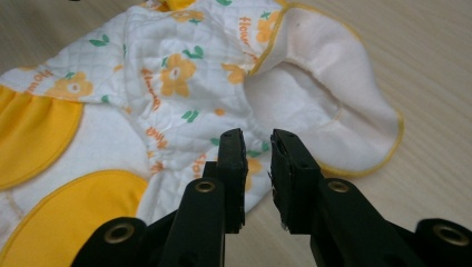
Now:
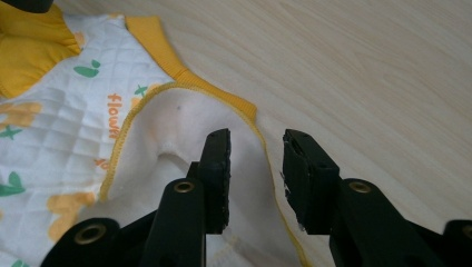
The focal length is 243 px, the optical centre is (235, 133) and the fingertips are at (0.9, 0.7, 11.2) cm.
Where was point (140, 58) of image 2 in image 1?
out of view
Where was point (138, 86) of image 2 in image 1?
[263, 11]
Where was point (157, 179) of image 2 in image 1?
[272, 80]
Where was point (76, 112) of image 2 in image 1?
[220, 25]
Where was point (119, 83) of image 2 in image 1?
[248, 10]
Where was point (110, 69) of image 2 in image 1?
[240, 1]
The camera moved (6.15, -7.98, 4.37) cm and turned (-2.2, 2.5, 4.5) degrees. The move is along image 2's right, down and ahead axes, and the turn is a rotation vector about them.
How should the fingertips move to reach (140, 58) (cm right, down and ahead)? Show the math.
Match in image 1: out of view, so can't triangulate
Estimated depth ~ 15.7 cm
Right of the camera = (x - centre x) * depth / focal length = (140 - 235) * 15.7 / 243 = -6.1 cm
Down from the camera = (y - centre y) * depth / focal length = (58 - 133) * 15.7 / 243 = -4.8 cm
From the fingertips = (right, down, depth) - fingertips = (-6.1, -4.8, 15.7) - (0.9, 0.7, 11.2) = (-7.0, -5.5, 4.5) cm
Is that point where the fingertips would close? no
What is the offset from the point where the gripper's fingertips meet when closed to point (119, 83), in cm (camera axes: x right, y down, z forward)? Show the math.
Match in image 1: (248, 10)
Lens distortion: small
With the camera's turn undone = (248, 10) rotated by (2.2, -2.5, -4.5) degrees = (227, -2)
Disparity in x = 227 - 119 = 108 px
Pixels from centre = 227 - 235 = -8 px
Depth = (focal length * move right - pixels from centre * move ahead) / disparity = (243 * 6.15 - (-8) * 4.37) / 108 = (1494.45 - (-34.96)) / 108 = 1529.41 / 108 = 14.2 cm
Right of the camera = (x - centre x) * depth / focal length = (119 - 235) * 14.2 / 243 = -6.8 cm
Down from the camera = (y - centre y) * depth / focal length = (83 - 133) * 14.2 / 243 = -2.9 cm
From the fingertips = (right, down, depth) - fingertips = (-6.8, -2.9, 14.2) - (0.9, 0.7, 11.2) = (-7.7, -3.6, 3.0) cm
Is that point where the fingertips would close? no
